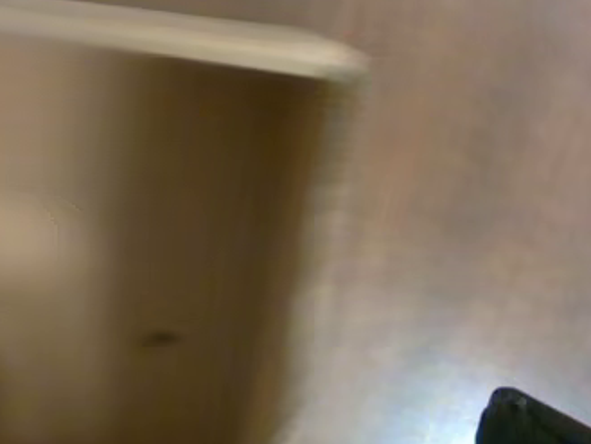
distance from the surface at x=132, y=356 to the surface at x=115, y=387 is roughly 0.018m
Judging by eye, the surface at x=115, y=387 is 0.242m from the camera.
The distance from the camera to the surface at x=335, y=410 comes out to 0.247m.
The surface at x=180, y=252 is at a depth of 0.221m.
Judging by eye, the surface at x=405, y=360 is 0.239m from the camera.
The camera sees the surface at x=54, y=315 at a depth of 0.230m.
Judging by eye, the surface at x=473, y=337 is 0.236m from the camera.
